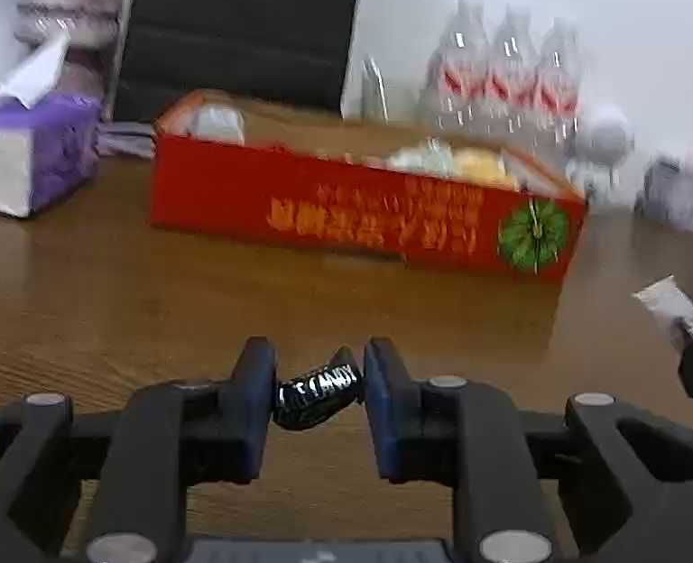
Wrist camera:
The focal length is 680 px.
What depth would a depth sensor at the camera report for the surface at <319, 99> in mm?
727 millimeters.
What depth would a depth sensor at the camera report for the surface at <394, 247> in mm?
499 millimeters.
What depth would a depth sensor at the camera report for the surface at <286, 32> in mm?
700 millimeters.
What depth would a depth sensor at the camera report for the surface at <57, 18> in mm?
674 millimeters.
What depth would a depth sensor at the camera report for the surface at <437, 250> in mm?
502 millimeters.
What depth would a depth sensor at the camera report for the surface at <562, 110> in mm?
801 millimeters.
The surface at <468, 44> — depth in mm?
794 millimeters.
